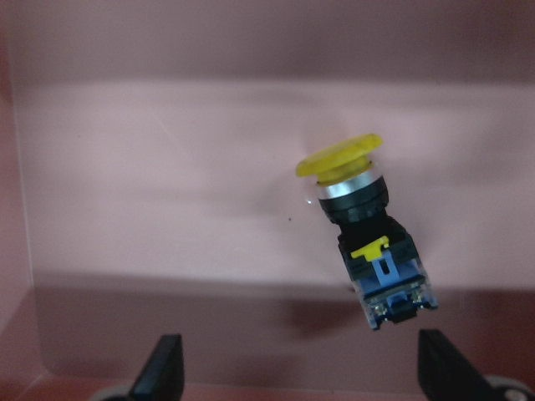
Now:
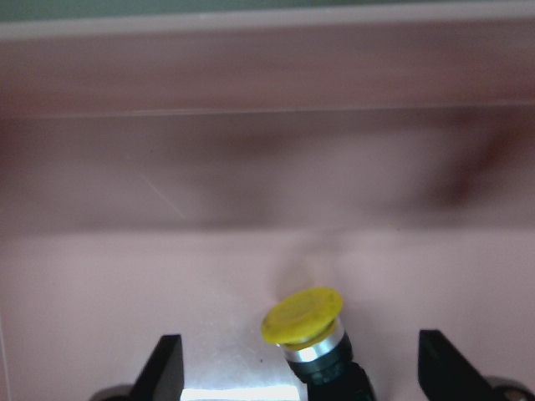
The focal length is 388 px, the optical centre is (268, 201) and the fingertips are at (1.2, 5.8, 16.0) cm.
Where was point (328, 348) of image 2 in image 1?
[367, 182]
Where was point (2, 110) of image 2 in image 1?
out of view
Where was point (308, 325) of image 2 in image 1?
[350, 151]
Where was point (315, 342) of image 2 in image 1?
[353, 176]
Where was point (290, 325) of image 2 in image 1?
[329, 155]
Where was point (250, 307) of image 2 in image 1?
[281, 162]
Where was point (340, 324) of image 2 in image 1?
[378, 166]
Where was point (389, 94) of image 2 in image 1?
out of view
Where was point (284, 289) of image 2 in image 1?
[317, 143]
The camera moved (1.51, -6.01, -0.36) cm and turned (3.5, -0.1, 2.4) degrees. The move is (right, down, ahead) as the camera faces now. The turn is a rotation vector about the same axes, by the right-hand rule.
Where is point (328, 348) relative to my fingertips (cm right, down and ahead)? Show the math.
In image 1: (367, 182)
Lens distortion: small
Without the rotation = (367, 182) rotated by (-3.5, 0.1, -2.4) degrees = (367, 202)
Disparity in y = 202 − 348 = -146 px
Pixels from centre = 202 − 201 = 1 px
Depth = (focal length × move down − pixels from centre × move ahead) / disparity = (388 × (-6.01) − 1 × (-0.36)) / (-146) = (-2331.88 − (-0.36)) / (-146) = -2331.52 / (-146) = 16.0 cm
Right of the camera = (x − centre x) × depth / focal length = (328 − 268) × 16.0 / 388 = 2.5 cm
Down from the camera = (y − centre y) × depth / focal length = (348 − 201) × 16.0 / 388 = 6.1 cm
Offset = (right, down, depth) − fingertips = (2.5, 6.1, 16.0) − (1.2, 5.8, 16.0) = (1.3, 0.3, 0.0) cm
Would the fingertips close on that exact spot? yes
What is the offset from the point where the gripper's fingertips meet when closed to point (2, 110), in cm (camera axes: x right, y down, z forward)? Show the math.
In image 1: out of view, so can't triangulate
Depth by eye ≈ 17.2 cm
Right of the camera = (x − centre x) × depth / focal length = (2 − 268) × 17.2 / 388 = -11.8 cm
Down from the camera = (y − centre y) × depth / focal length = (110 − 201) × 17.2 / 388 = -4.0 cm
Offset = (right, down, depth) − fingertips = (-11.8, -4.0, 17.2) − (1.2, 5.8, 16.0) = (-13.0, -9.8, 1.2) cm
Would the fingertips close on that exact spot? no
